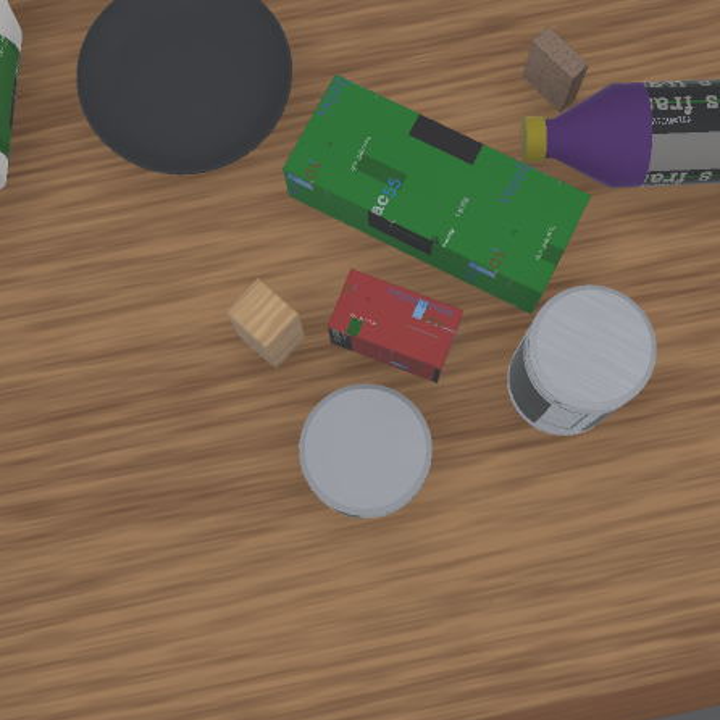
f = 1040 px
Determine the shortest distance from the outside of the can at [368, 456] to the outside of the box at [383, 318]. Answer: about 2.0 centimetres
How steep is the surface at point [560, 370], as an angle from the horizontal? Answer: about 0 degrees
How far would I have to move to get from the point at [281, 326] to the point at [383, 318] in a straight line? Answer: about 6.6 centimetres
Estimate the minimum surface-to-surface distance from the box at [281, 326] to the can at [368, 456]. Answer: about 4.2 centimetres
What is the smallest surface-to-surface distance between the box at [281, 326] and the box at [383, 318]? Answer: about 1.8 centimetres
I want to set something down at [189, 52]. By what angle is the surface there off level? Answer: about 0 degrees
